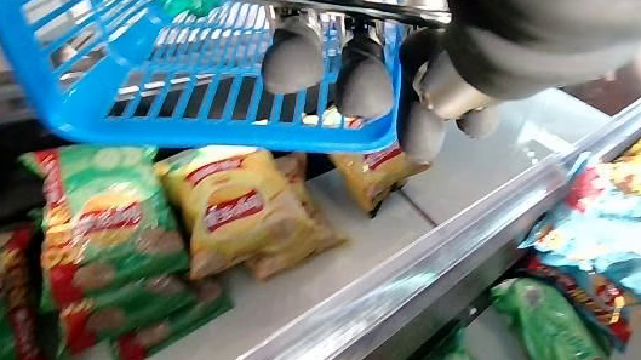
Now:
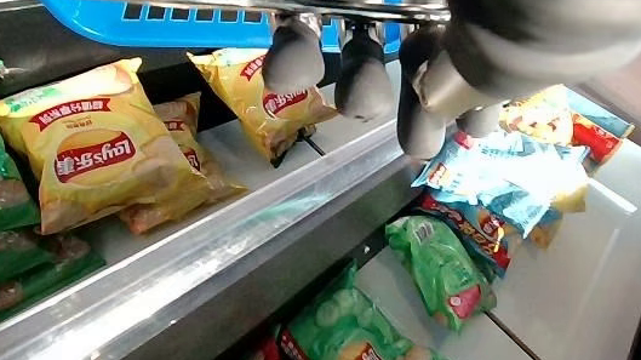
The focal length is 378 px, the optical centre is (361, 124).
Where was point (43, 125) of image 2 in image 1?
[194, 182]
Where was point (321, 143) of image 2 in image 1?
[414, 194]
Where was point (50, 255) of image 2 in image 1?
[193, 297]
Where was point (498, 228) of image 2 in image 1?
[617, 297]
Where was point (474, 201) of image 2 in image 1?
[587, 266]
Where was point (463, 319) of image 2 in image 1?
out of view
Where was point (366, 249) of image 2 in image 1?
[472, 310]
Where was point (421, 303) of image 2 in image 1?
out of view
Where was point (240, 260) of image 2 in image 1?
[381, 323]
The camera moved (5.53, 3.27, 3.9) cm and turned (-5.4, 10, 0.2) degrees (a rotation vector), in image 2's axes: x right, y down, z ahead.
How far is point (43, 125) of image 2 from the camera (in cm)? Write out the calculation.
Match in image 1: (194, 182)
Lens distortion: small
Without the rotation = (194, 182) rotated by (5.4, -10, -0.2) degrees = (110, 151)
Disparity in x = 110 - 43 = 67 px
Pixels from centre = 110 - 361 = -251 px
Depth = (focal length * move right - pixels from centre * move ahead) / disparity = (378 * 5.53 - (-251) * 3.9) / 67 = (2090.34 - (-978.9)) / 67 = 3069.24 / 67 = 45.8 cm
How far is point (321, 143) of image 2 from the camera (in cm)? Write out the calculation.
Match in image 1: (414, 194)
Lens distortion: small
Without the rotation = (414, 194) rotated by (5.4, -10, -0.2) degrees = (348, 157)
Disparity in x = 348 - 321 = 27 px
Pixels from centre = 348 - 361 = -13 px
Depth = (focal length * move right - pixels from centre * move ahead) / disparity = (378 * 5.53 - (-13) * 3.9) / 27 = (2090.34 - (-50.7)) / 27 = 2141.04 / 27 = 79.3 cm
